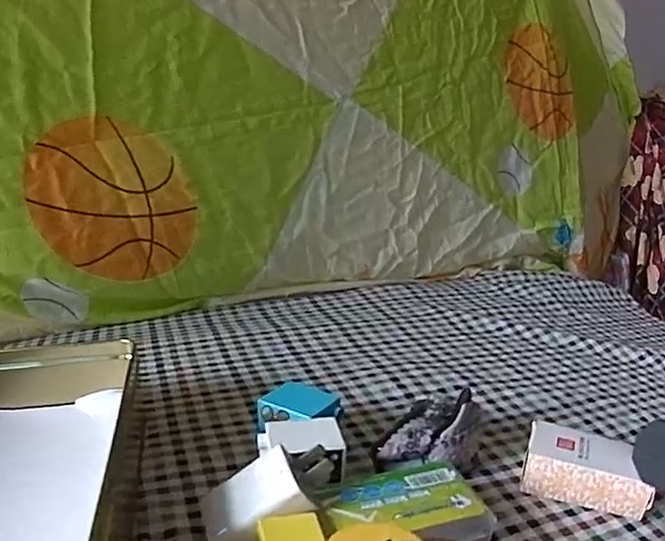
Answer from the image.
1. Estimate how far from the lens the white plug at 251,509 is. Measure in metres. Digits only.
0.208
2. How far off is the spot at pixel 640,495 from whoever took this picture in metres? Digits only.
0.236
3. How far back from the lens is the white box at 586,478 in metres? Digits only.
0.249
